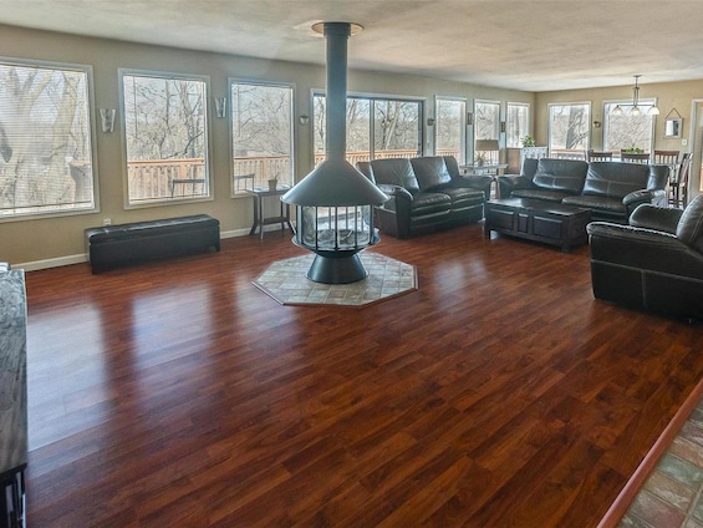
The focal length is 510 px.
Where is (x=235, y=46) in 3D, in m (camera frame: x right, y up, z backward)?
(-1.39, 2.62, -6.21)

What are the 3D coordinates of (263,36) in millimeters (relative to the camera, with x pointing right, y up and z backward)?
(-960, 2475, -5609)

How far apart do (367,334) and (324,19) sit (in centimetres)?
301

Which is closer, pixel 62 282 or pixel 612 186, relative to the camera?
pixel 62 282

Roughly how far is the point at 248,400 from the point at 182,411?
350 mm

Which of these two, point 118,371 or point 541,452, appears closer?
point 541,452

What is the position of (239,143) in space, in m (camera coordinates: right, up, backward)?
(-1.56, 1.68, -7.22)

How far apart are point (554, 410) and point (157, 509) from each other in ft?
6.51

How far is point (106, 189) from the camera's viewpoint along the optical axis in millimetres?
6115

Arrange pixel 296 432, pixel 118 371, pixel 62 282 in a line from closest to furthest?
1. pixel 296 432
2. pixel 118 371
3. pixel 62 282

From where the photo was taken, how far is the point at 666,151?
1010 centimetres

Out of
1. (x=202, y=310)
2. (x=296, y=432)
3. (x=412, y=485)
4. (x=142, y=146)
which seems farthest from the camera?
(x=142, y=146)

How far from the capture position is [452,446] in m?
2.43

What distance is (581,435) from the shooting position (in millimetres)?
2485

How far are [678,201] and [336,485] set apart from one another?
31.3ft

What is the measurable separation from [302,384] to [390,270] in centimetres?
256

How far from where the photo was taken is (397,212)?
7061mm

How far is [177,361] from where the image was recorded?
3407mm

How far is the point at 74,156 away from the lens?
5817 millimetres

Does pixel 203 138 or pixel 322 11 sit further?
pixel 203 138

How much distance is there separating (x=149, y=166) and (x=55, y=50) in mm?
1538

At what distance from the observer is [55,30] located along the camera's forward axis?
17.7 feet

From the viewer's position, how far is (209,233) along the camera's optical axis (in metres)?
6.39
